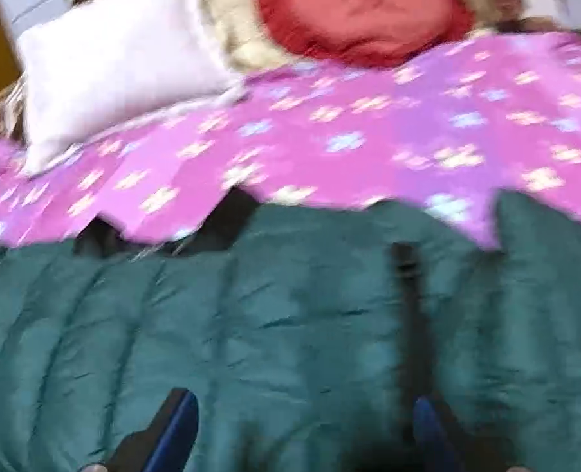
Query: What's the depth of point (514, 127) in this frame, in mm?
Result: 406 mm or so.
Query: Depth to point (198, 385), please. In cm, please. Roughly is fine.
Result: Around 18 cm.
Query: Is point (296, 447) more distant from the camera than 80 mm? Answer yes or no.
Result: Yes.
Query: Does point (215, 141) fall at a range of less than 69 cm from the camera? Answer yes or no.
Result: Yes.
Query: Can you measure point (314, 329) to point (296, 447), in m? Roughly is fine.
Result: Around 0.06 m, point to point.
